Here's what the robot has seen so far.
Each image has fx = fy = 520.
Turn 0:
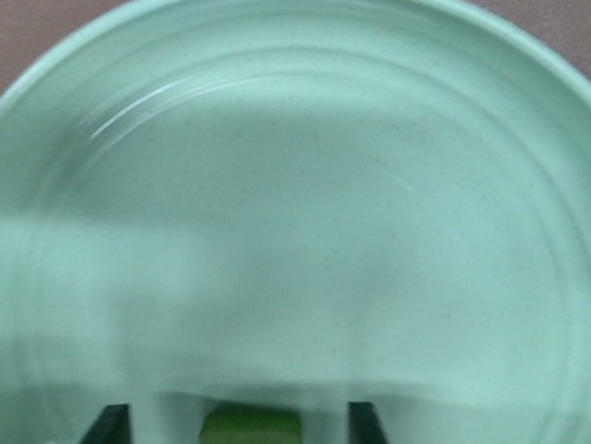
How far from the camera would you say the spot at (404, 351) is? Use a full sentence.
Measured from the camera, the spot at (404, 351) is 151 millimetres away.
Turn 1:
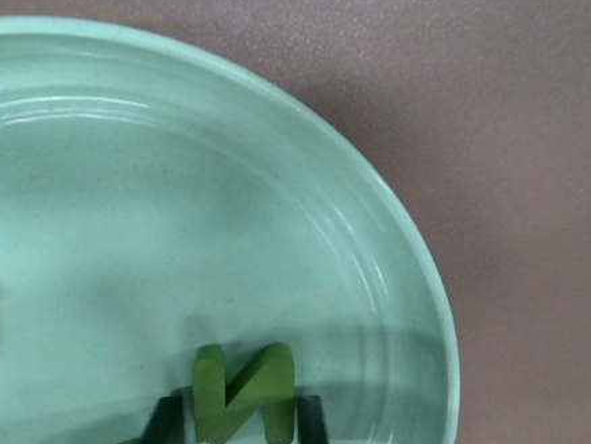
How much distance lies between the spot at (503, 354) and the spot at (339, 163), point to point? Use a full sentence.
The segment joining the spot at (503, 354) and the spot at (339, 163) has a length of 86 millimetres.
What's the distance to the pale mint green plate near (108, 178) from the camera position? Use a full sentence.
From the viewpoint of this photo, the pale mint green plate near (108, 178) is 135 millimetres away.
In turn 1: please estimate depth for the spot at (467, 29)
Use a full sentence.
From where the picture was taken, the spot at (467, 29) is about 136 millimetres away.
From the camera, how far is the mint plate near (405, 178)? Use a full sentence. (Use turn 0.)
The z-distance from the camera to the mint plate near (405, 178) is 141 millimetres.
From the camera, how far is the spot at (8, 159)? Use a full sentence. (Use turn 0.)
The camera is separated from the spot at (8, 159) by 136 millimetres.
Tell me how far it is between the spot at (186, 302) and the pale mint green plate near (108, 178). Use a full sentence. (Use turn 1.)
The direct distance between the spot at (186, 302) and the pale mint green plate near (108, 178) works out to 40 millimetres.
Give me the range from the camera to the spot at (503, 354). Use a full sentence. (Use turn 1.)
Seen from the camera, the spot at (503, 354) lies at a depth of 163 millimetres.
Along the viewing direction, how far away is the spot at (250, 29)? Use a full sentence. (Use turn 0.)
From the lens, the spot at (250, 29) is about 129 millimetres away.
